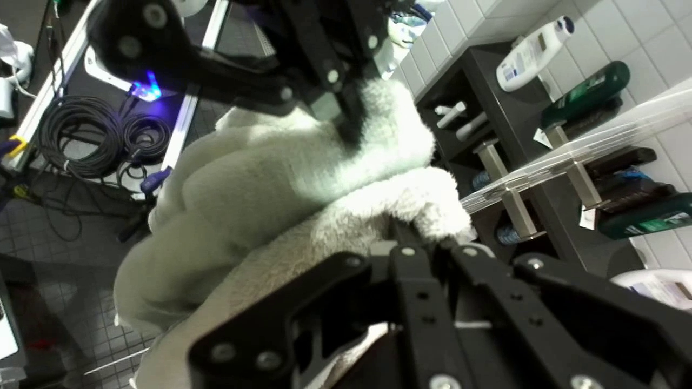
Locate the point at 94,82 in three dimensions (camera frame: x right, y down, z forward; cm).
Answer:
(-55.7, -24.7, 87.7)

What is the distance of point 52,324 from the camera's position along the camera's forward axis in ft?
4.44

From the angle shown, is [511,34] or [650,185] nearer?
[650,185]

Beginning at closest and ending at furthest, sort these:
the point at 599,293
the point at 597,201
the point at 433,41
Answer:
the point at 599,293
the point at 597,201
the point at 433,41

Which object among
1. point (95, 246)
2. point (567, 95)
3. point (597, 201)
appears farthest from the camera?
point (95, 246)

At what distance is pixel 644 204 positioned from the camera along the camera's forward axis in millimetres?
967

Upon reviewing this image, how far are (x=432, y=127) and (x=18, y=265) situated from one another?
55.56 inches

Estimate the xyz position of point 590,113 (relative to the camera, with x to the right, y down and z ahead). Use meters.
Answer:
(0.641, -0.215, 1.046)

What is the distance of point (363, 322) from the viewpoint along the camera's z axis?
0.12 meters

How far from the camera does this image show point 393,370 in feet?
0.27

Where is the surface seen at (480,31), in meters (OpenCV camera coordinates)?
(0.359, -0.439, 1.067)

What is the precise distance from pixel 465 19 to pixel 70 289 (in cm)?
157.0

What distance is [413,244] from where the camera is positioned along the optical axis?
0.13 meters

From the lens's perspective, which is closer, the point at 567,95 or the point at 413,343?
the point at 413,343

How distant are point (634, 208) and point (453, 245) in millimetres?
1088

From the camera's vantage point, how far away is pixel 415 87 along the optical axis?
133.7cm

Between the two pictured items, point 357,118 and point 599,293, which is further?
point 357,118

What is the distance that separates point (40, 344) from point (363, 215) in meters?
1.41

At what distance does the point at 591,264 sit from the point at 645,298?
42.04 inches

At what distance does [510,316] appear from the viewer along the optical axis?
9.0 centimetres

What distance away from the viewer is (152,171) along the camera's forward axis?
85.6 centimetres

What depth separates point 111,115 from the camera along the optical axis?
843 mm

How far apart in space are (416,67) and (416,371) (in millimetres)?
1334
